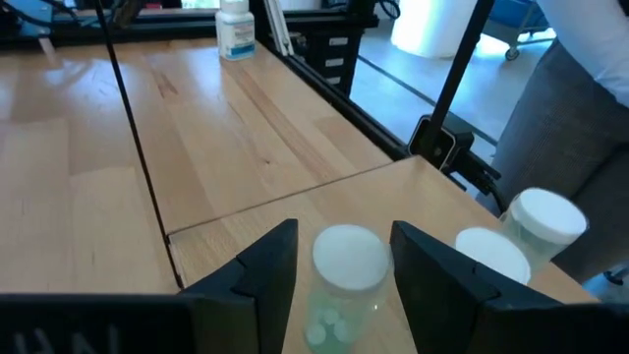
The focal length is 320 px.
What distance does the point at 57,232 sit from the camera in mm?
222

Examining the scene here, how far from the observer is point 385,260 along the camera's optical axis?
104 millimetres

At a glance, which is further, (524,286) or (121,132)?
(121,132)

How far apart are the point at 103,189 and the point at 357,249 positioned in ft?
0.791

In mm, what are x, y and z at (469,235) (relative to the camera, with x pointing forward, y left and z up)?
(120, -58, -21)

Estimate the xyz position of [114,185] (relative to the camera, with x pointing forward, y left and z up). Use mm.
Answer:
(262, 169, -5)

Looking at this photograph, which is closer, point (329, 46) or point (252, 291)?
point (252, 291)

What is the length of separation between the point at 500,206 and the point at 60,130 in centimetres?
41.8

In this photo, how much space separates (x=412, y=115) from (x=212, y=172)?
2.109 meters

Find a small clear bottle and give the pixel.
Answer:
(344,280)

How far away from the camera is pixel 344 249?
10.7cm

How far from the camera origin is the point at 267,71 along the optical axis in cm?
46.8

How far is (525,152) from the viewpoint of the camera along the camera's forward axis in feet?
1.978

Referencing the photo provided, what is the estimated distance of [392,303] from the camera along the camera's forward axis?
0.163m

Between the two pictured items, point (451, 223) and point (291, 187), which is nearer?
point (451, 223)

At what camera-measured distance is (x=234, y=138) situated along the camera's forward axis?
33.2 centimetres

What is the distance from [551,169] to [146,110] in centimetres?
66.2

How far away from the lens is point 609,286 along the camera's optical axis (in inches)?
43.10
